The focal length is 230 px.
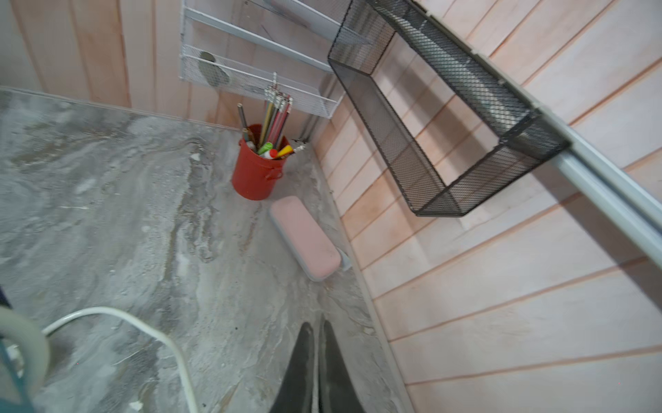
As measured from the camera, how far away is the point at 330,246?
0.451m

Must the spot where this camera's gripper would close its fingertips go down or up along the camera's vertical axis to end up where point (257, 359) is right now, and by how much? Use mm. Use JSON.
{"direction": "down", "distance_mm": 159}

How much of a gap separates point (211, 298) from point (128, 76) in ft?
1.538

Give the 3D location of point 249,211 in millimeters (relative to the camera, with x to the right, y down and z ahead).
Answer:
(-139, 15, 470)

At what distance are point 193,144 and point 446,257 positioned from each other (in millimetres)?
542

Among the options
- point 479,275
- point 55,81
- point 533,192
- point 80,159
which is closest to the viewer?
point 533,192

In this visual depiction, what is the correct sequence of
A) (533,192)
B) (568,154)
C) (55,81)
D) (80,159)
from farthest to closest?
(55,81) > (80,159) > (533,192) > (568,154)

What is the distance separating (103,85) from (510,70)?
0.731m

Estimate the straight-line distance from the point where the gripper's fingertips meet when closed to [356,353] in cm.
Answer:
36.6

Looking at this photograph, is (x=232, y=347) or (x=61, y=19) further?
(x=61, y=19)

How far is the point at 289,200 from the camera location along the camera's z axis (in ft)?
1.574

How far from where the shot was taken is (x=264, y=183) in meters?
0.458

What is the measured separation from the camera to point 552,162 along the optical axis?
0.824 feet

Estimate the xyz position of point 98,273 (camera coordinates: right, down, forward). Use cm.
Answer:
(-29.6, 8.8, 31.1)

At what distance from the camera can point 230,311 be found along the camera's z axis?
35.3 centimetres

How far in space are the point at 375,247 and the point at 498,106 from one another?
0.347m

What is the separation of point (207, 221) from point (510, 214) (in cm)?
47.6

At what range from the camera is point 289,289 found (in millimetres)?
414

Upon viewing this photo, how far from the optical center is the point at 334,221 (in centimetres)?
55.6

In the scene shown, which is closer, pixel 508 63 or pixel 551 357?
pixel 551 357

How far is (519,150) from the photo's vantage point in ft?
0.718

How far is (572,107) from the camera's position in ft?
0.867

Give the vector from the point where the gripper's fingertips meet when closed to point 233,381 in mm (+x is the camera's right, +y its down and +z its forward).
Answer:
(-112, 171, 213)

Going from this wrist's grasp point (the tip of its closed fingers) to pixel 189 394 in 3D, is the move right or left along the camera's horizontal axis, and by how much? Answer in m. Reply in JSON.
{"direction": "left", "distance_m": 0.158}

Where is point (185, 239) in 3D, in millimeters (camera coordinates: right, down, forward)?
(-220, 55, 385)

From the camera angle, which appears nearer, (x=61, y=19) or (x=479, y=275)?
(x=479, y=275)

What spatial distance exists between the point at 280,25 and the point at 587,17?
446 mm
